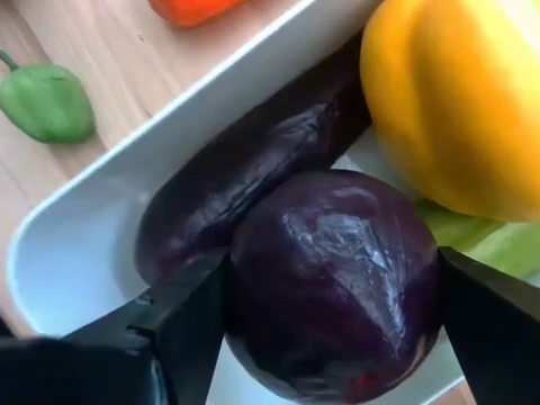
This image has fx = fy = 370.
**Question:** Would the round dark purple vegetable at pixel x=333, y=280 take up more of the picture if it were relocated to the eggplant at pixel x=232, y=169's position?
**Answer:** No.

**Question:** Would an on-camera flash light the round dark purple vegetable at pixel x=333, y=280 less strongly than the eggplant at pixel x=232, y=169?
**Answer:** No.

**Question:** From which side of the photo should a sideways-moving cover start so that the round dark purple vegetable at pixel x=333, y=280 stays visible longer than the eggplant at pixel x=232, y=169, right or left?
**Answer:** Left.

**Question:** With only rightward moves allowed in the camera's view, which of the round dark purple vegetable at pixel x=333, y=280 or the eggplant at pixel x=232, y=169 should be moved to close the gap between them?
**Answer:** The eggplant.

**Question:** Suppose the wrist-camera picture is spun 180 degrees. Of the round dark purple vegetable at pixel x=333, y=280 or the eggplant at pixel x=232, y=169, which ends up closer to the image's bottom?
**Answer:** The eggplant.

